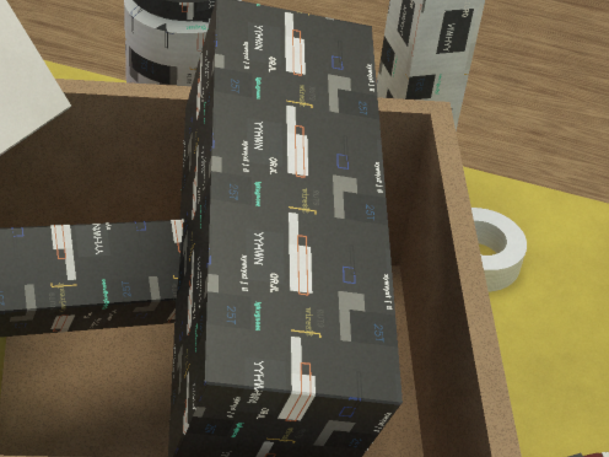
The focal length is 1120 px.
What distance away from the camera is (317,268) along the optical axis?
44.8cm

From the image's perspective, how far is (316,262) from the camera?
17.68 inches

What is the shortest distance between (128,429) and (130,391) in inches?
1.00

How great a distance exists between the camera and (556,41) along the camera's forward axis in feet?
7.150

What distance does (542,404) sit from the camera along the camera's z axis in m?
0.626

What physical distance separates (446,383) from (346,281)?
0.120m

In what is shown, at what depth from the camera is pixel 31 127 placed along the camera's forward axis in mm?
533

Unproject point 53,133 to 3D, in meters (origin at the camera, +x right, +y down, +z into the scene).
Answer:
(-0.138, -0.052, 0.620)

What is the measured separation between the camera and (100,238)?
51.2 cm

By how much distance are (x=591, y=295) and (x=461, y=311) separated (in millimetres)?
208

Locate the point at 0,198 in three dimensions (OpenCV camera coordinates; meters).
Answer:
(-0.175, -0.017, 0.651)

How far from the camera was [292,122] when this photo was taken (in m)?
0.490

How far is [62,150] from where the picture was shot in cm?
62.8

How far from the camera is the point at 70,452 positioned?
1.878 feet

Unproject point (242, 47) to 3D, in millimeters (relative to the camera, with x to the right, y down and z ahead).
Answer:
(-28, -82, 508)
